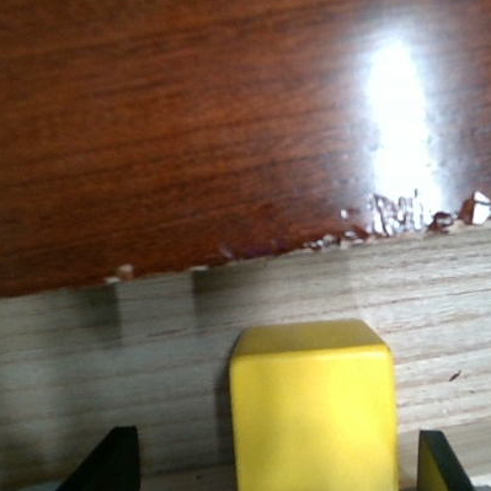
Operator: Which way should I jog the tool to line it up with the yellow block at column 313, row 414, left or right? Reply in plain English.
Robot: Measured against the claw, the yellow block at column 313, row 414 lies right.
